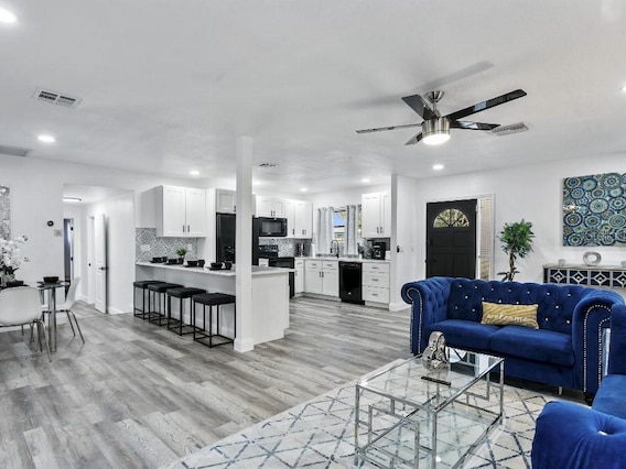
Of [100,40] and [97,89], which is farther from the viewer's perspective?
[97,89]

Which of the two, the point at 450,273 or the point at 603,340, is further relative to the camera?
the point at 450,273

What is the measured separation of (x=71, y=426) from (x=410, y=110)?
3.76m

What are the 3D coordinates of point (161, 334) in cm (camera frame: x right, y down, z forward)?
(-209, 137, 500)

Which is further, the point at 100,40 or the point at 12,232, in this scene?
the point at 12,232

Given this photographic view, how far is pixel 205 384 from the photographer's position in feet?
10.8

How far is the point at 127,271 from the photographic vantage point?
6.29 m

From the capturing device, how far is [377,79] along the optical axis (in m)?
2.85

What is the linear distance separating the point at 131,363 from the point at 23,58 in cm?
291

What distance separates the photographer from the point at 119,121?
373cm

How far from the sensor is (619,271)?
5.13 meters

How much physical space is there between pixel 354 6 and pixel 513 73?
4.96 feet

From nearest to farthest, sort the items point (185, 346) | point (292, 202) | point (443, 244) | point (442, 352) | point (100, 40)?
point (100, 40) → point (442, 352) → point (185, 346) → point (443, 244) → point (292, 202)

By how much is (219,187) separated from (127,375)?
4359 millimetres

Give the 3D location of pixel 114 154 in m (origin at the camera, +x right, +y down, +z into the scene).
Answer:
(-2.82, -1.13, 5.12)

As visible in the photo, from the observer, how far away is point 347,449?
7.62 feet

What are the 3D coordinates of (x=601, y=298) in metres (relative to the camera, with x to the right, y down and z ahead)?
(2.22, 0.50, 2.95)

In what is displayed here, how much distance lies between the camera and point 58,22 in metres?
2.03

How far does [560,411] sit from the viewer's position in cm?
130

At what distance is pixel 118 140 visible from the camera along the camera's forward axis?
4410 mm

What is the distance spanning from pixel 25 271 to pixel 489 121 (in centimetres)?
642

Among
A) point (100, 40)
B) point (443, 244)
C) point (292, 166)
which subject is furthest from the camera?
point (443, 244)

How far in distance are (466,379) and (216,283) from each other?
3.45 meters
